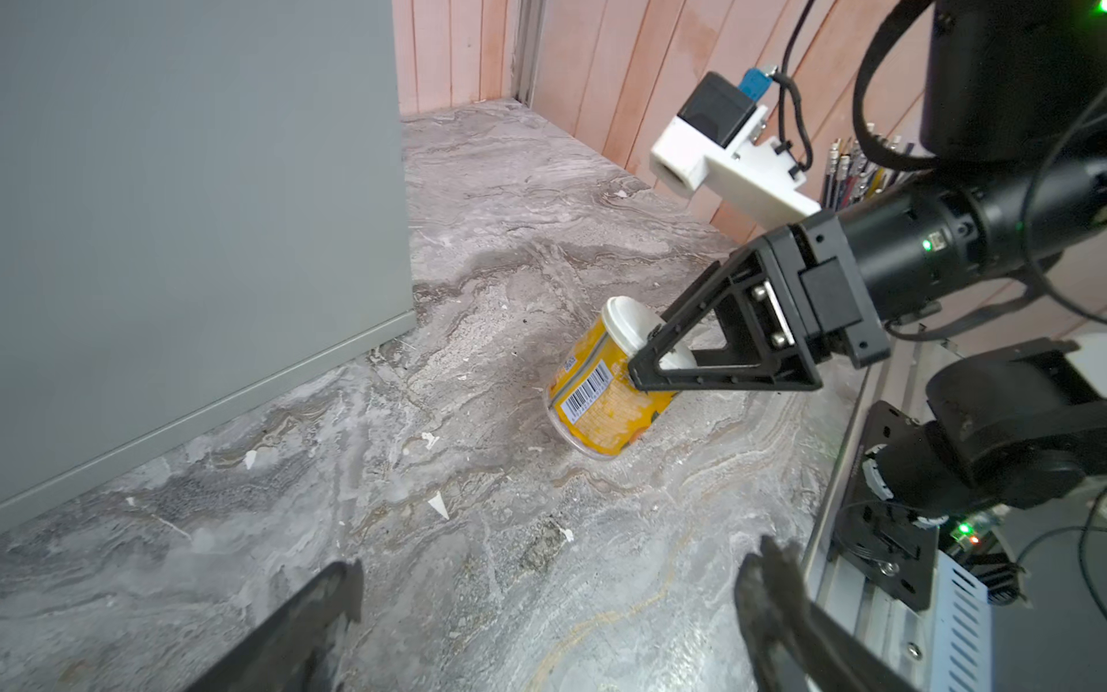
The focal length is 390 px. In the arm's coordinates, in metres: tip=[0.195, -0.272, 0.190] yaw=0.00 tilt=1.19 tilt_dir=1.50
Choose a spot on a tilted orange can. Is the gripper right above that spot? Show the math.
Tilted orange can: at (598, 407)
Where the gripper would land: (486, 661)
Error right in the picture: about 0.047 m
Error up in the picture: about 0.099 m
Picture right, in the arm's axes = (cos(yaw), sin(yaw)) = (cos(0.00), sin(0.00)) = (1.000, 0.000)
Picture up, in the arm's axes = (-sin(yaw), cos(yaw)) = (0.000, 1.000)
Move = error right * picture right + error up * picture up = 0.047 * (1.000, 0.000) + 0.099 * (0.000, 1.000) = (0.047, 0.099) m
New position = tip + move = (0.195, -0.272) + (0.047, 0.099) = (0.242, -0.173) m
Length of the move = sqrt(0.047^2 + 0.099^2) = 0.110 m
Lined up (within 0.02 m)? 0.110 >= 0.02, so no
